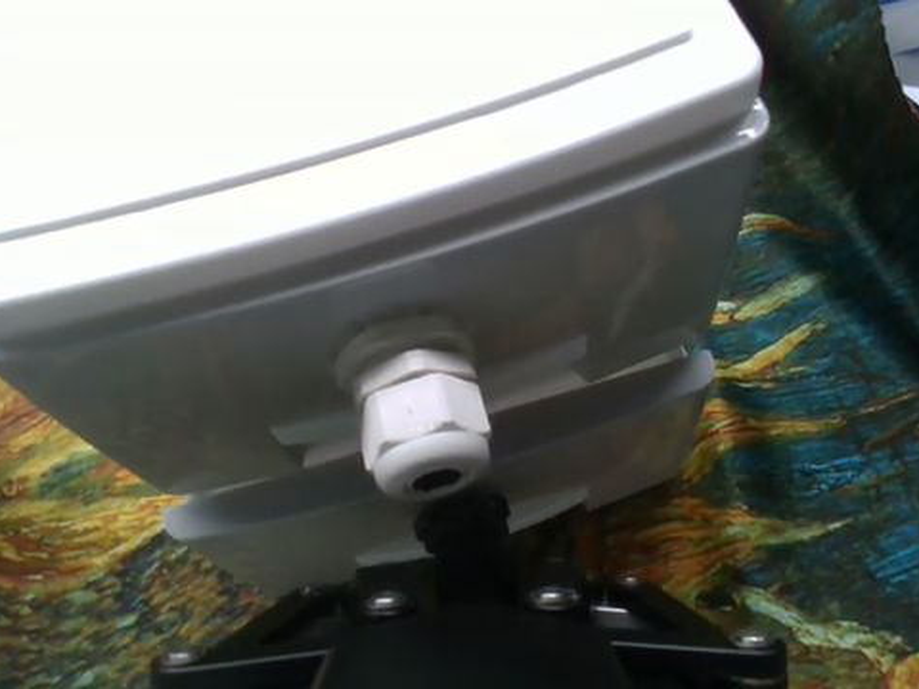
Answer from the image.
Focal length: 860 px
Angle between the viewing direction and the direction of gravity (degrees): 27
